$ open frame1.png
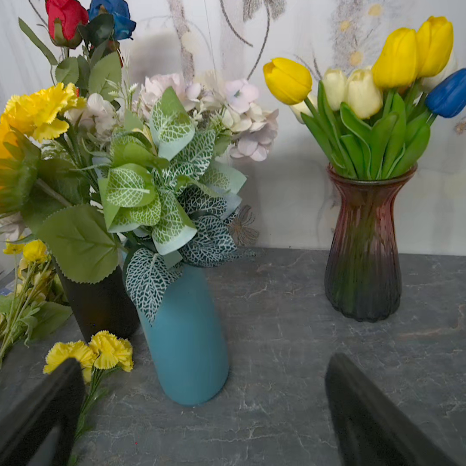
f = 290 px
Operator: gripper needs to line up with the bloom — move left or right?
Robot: Right.
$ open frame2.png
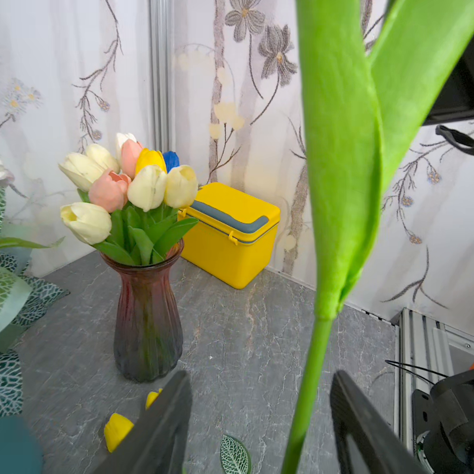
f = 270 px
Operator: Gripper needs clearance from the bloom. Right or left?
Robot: Right.
